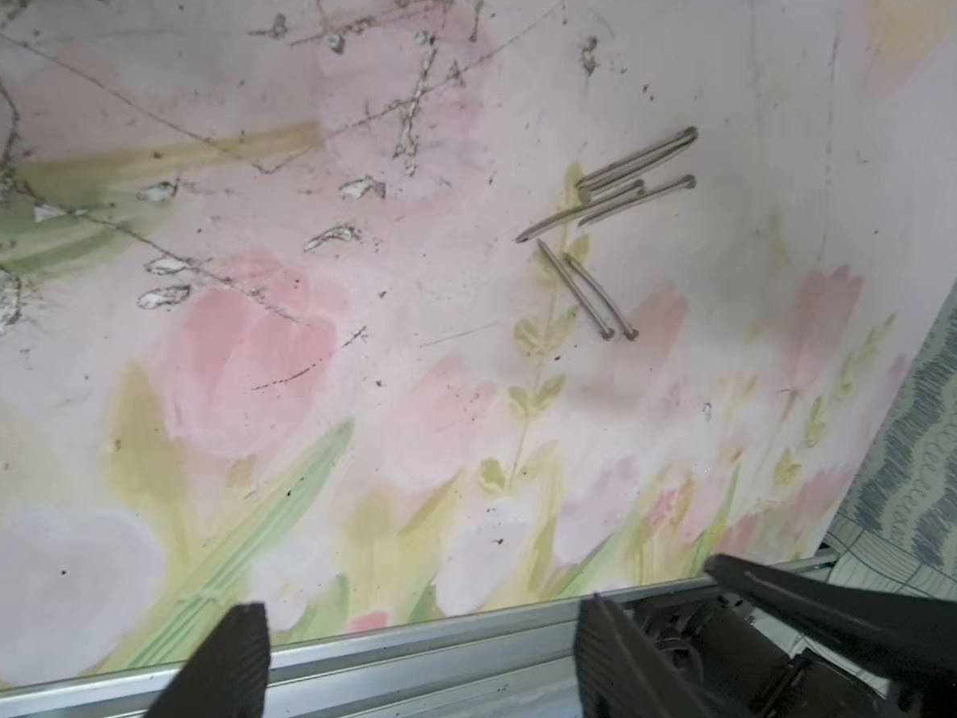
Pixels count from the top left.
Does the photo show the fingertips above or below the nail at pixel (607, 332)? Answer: below
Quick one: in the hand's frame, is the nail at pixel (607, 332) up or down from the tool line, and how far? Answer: 45 millimetres down
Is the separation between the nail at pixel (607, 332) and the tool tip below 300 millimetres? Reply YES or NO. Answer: YES
